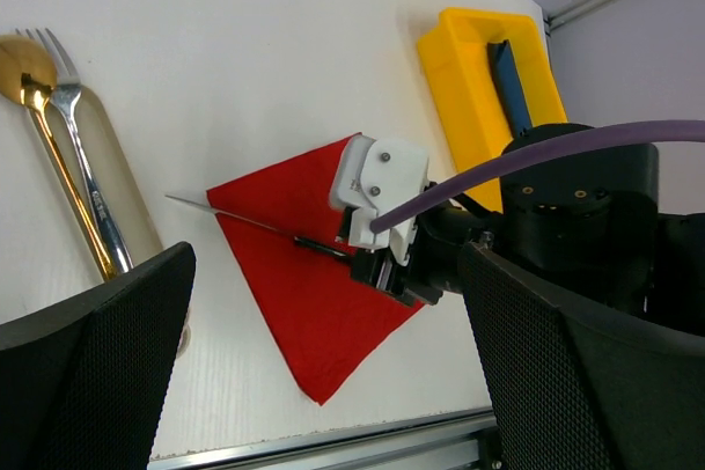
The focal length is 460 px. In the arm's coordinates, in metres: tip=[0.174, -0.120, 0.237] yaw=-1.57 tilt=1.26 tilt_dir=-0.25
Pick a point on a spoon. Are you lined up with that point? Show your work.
Spoon: pixel (16, 65)
Where the gripper would land if lowered straight down: (133, 305)
Gap right in the image ≈ -0.095 m
Gap up in the image ≈ 0.147 m
Image right, in the arm's axes = (cos(yaw), sin(yaw)) = (cos(-1.57), sin(-1.57)) = (0.001, -1.000)
Image up, in the arm's axes = (-sin(yaw), cos(yaw)) = (1.000, 0.001)
Move = gap right × image right + gap up × image up = -0.095 × (0.001, -1.000) + 0.147 × (1.000, 0.001) = (0.147, 0.095) m
New position = tip + move = (0.174, -0.120) + (0.147, 0.095) = (0.321, -0.025) m
Distance to move = √(0.147² + 0.095²) = 0.175 m
Lined up (within 0.02 m)? 0.175 ≥ 0.02, so no
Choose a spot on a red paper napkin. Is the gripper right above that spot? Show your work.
Red paper napkin: pixel (328, 320)
Where the gripper would land if lowered straight down: (133, 305)
Gap right in the image ≈ 0.172 m
Gap up in the image ≈ -0.005 m
Image right, in the arm's axes = (cos(yaw), sin(yaw)) = (cos(-1.57), sin(-1.57)) = (0.001, -1.000)
Image up, in the arm's axes = (-sin(yaw), cos(yaw)) = (1.000, 0.001)
Move = gap right × image right + gap up × image up = 0.172 × (0.001, -1.000) + (-0.005) × (1.000, 0.001) = (-0.005, -0.172) m
New position = tip + move = (0.174, -0.120) + (-0.005, -0.172) = (0.169, -0.292) m
Distance to move = √((-0.005)² + (-0.172)²) = 0.172 m
Lined up (within 0.02 m)? 0.172 ≥ 0.02, so no
